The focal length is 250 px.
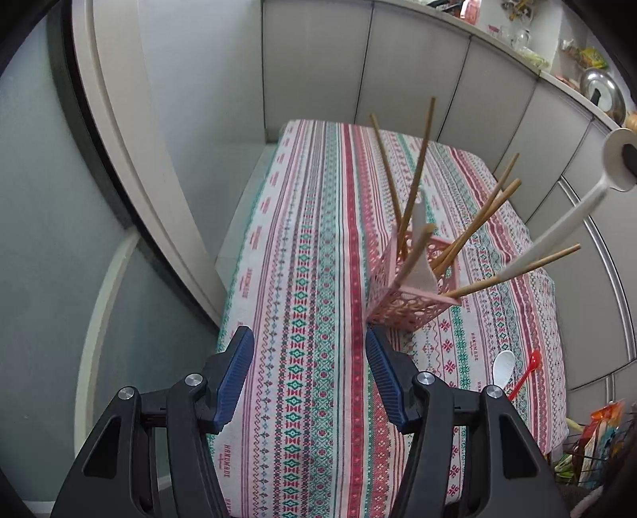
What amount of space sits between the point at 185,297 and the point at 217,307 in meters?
0.096

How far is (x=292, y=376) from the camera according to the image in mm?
248

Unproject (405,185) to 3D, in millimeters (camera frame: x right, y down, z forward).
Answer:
(191, -168, 447)

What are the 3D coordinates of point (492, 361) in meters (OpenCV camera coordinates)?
(0.263, 0.134, 0.264)

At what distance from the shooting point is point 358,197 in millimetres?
413

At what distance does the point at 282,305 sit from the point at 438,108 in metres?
1.074

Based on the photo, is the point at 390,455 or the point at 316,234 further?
the point at 316,234

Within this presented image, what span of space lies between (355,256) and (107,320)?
0.304 m

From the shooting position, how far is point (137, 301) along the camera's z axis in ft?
0.697

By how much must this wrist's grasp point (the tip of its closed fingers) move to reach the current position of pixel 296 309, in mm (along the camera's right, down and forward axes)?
(-18, 14, 160)

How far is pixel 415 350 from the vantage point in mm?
273

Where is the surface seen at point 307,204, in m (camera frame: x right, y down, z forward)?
(-0.006, -0.107, 0.394)

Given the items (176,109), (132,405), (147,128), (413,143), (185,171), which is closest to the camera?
(132,405)

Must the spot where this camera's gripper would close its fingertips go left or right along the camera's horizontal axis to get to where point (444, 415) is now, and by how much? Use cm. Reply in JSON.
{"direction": "right", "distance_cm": 4.0}

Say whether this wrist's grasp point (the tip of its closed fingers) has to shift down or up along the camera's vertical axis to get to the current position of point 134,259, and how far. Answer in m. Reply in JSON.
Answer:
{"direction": "up", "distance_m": 0.044}

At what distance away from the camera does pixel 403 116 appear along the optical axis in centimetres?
86.5

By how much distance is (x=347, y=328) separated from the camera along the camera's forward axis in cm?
28.3

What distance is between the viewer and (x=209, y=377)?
0.076 metres

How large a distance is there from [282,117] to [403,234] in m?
0.984

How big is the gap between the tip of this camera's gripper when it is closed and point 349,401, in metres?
0.159

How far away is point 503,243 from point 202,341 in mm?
621

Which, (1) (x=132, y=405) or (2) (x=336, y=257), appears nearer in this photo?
(1) (x=132, y=405)

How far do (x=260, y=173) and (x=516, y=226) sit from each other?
93.8cm

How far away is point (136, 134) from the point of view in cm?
14.3

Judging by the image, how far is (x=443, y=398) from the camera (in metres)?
0.062

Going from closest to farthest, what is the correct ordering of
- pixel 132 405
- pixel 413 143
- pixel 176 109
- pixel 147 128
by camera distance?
1. pixel 132 405
2. pixel 147 128
3. pixel 176 109
4. pixel 413 143
